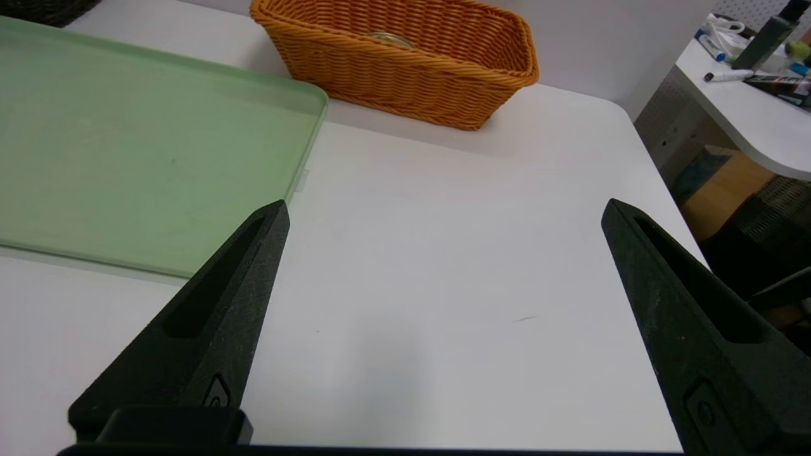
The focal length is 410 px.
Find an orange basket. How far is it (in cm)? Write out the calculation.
Location: (443, 81)
Edge pixels: (286, 64), (537, 64)
Span in the image = 537 - 286 = 251 px
True span ≈ 26.2 cm
Depth = focal length * true span / span in the image = 410 * 26.2 / 251 = 42.8 cm
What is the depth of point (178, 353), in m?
0.069
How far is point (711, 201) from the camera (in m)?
1.812
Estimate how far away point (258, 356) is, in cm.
25.5
